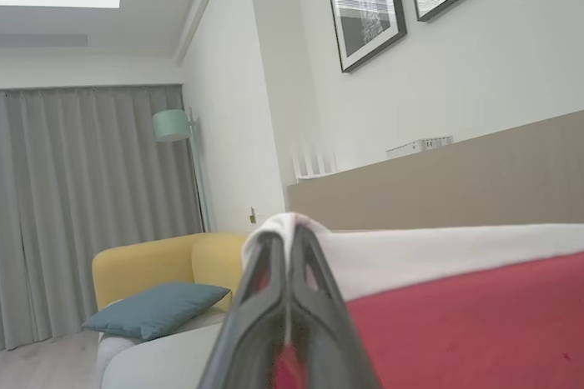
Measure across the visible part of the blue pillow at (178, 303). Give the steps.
Real size: about 52.9 cm
Edge pixels: (103, 333), (220, 287)
Size in the image = sqrt((220 - 103)^2 + (333 - 287)^2) = 126 px
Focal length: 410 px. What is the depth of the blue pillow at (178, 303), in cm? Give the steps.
Depth = focal length * real size / size in the image = 410 * 52.9 / 126 = 172.1 cm
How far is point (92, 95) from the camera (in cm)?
360.4
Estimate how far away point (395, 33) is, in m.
1.530
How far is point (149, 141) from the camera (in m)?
3.751
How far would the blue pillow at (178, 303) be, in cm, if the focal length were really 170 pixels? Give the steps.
Depth = focal length * real size / size in the image = 170 * 52.9 / 126 = 71.4 cm
